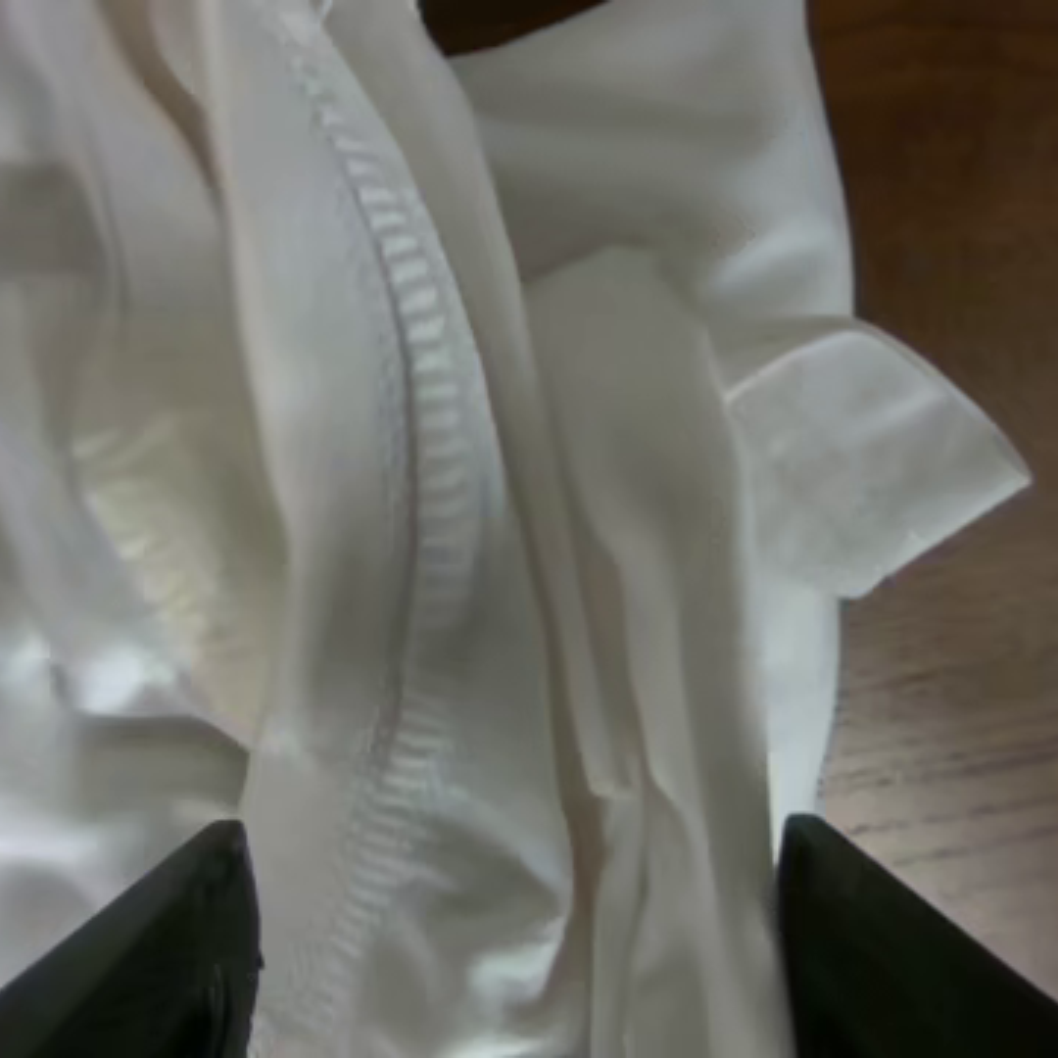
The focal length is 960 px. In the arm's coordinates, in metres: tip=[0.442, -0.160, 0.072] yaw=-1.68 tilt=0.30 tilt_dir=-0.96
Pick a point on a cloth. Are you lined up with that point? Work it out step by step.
Cloth: pixel (13, 348)
Spot straight below the gripper: (419, 612)
Offset right in the picture ≈ -0.060 m
Offset up in the picture ≈ 0.047 m
Picture right, in the arm's axes = (cos(yaw), sin(yaw)) = (cos(-1.68), sin(-1.68)) = (-0.109, -0.994)
Picture up, in the arm's axes = (-sin(yaw), cos(yaw)) = (0.994, -0.109)
Move = offset right × picture right + offset up × picture up = -0.060 × (-0.109, -0.994) + 0.047 × (0.994, -0.109) = (0.053, 0.055) m
New position = tip + move = (0.442, -0.160) + (0.053, 0.055) = (0.495, -0.105) m
Distance to move = √(0.053² + 0.055²) = 0.076 m
Lined up (within 0.02 m)? 0.076 ≥ 0.02, so no
